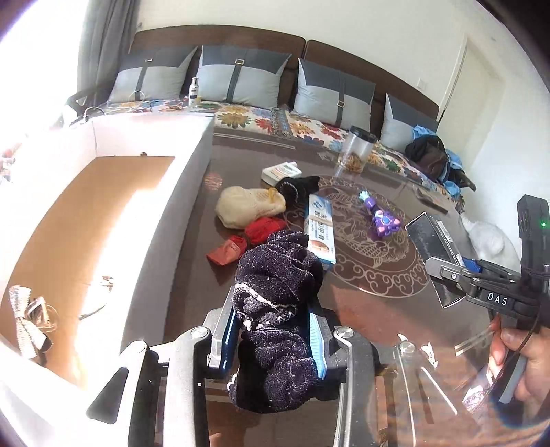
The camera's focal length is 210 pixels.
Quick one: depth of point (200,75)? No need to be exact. About 98 cm
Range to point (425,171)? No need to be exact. About 110 cm
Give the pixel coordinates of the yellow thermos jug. Not in frame
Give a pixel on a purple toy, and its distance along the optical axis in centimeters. (382,220), 38 cm
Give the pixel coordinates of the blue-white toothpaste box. (320,227)
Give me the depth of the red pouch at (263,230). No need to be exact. About 29 cm
